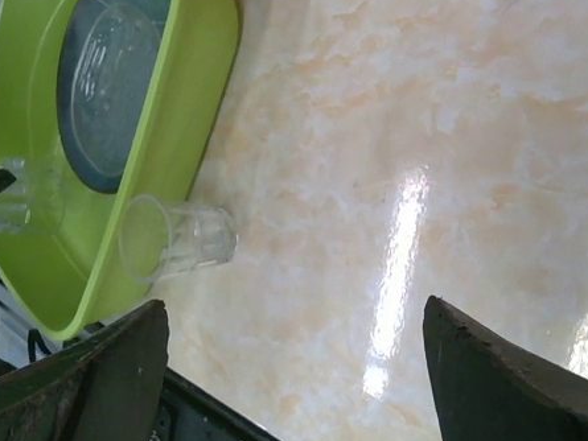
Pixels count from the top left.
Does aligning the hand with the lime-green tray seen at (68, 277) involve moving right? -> no
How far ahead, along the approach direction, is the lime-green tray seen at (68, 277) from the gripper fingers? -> ~9.0 inches
